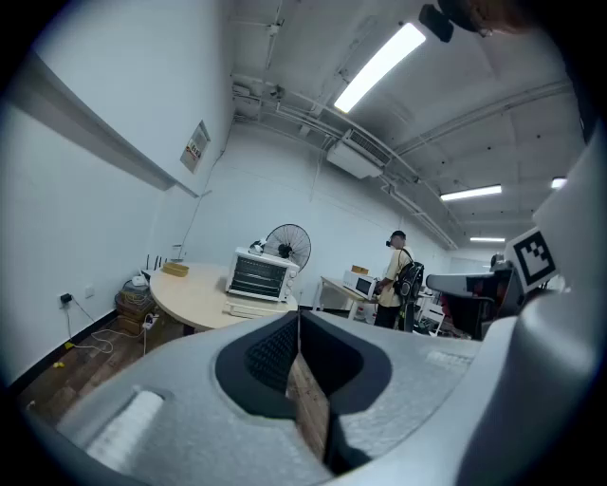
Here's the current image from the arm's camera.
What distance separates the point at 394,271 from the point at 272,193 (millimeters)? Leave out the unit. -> 2118
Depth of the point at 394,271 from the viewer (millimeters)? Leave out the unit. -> 1409
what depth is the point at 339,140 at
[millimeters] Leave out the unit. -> 2107
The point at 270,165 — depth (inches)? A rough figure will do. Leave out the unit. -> 91
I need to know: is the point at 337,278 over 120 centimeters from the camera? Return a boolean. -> true
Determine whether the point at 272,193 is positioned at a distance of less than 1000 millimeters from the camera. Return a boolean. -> false
